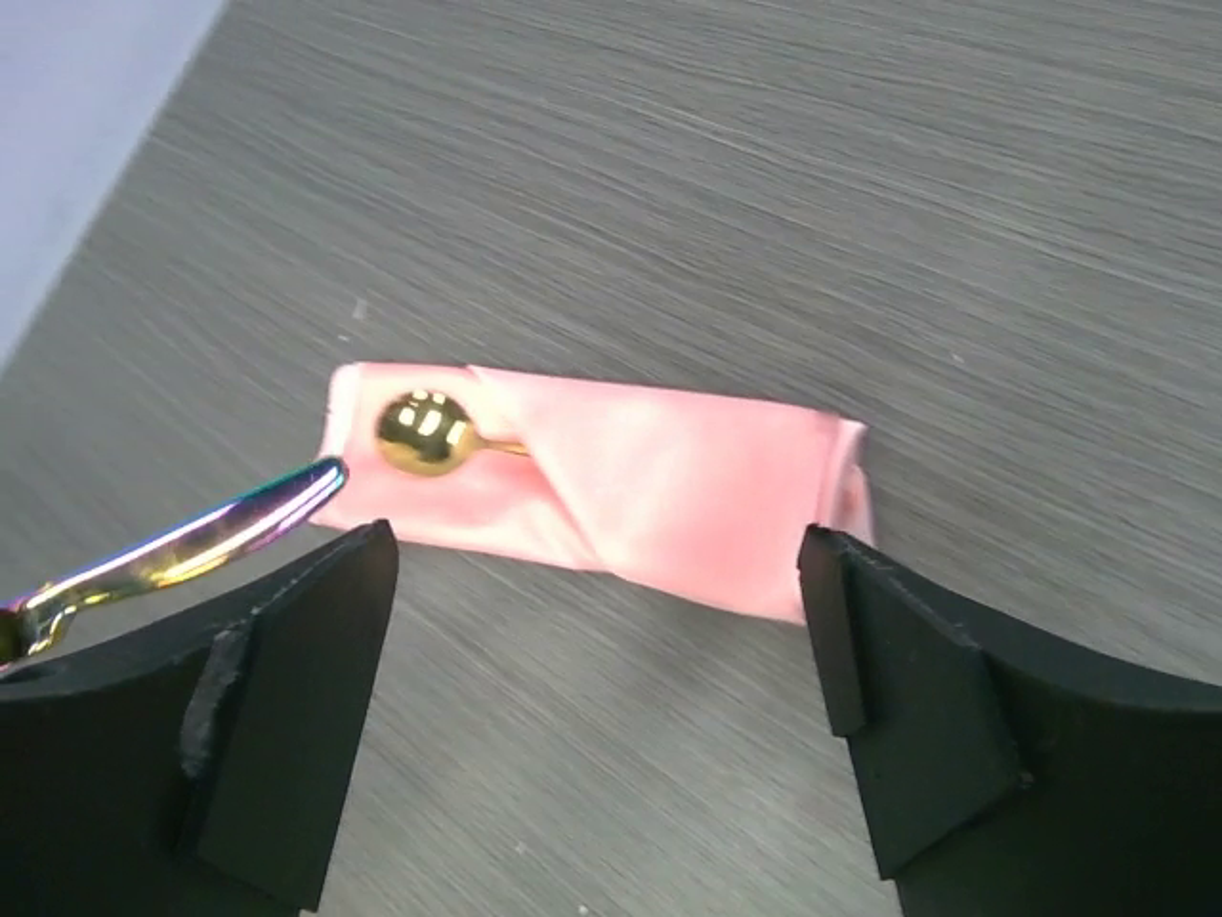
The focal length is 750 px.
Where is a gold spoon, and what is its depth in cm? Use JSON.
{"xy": [426, 434], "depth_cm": 33.9}
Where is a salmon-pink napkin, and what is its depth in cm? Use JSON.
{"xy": [684, 495], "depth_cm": 29.4}
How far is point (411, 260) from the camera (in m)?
0.395
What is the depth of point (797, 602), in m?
0.265
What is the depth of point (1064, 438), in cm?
27.1
